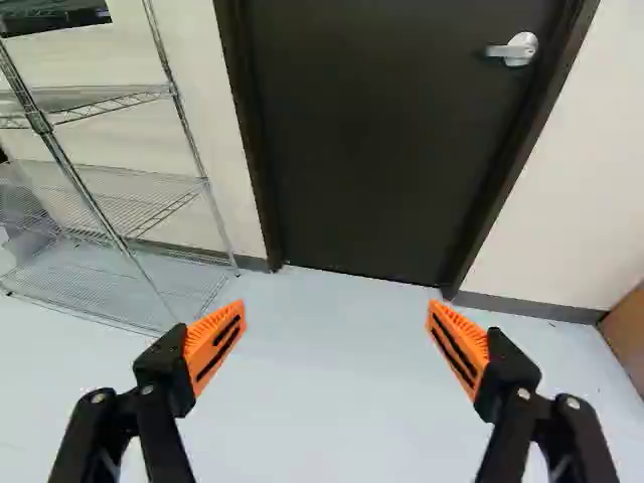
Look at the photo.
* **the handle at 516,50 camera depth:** 65.2 centimeters.
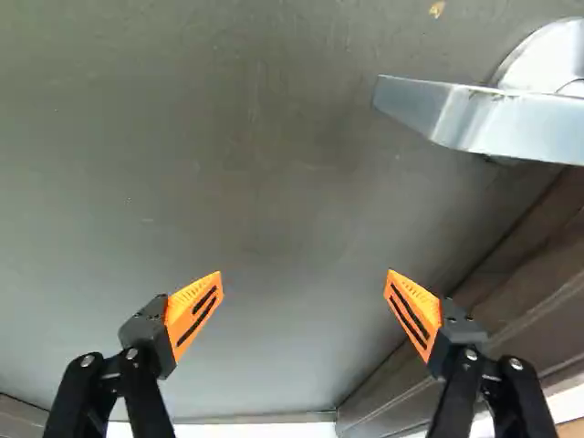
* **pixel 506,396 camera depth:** 9.5 centimeters.
